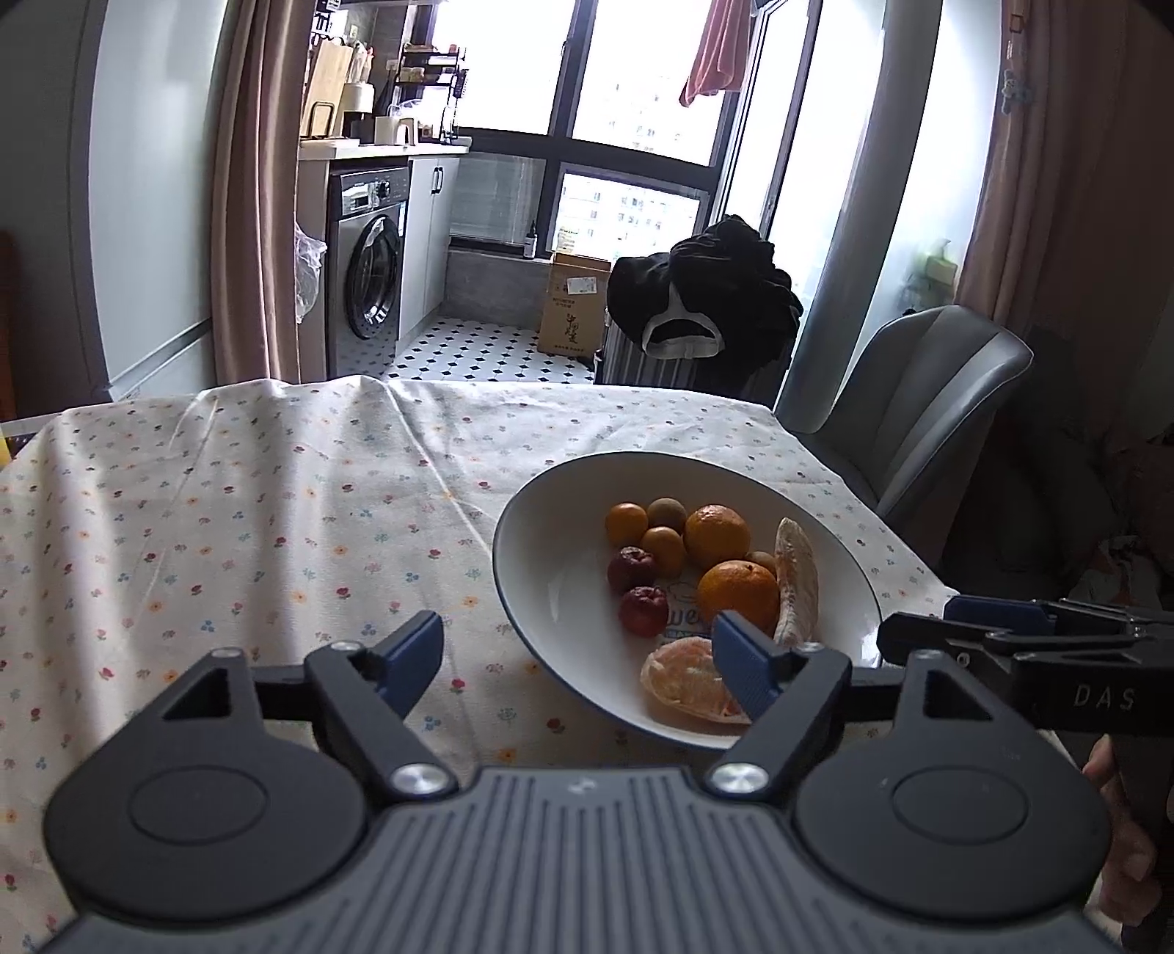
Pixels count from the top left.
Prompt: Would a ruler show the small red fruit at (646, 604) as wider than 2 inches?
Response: No.

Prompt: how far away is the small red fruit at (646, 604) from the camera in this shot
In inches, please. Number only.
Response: 10.5

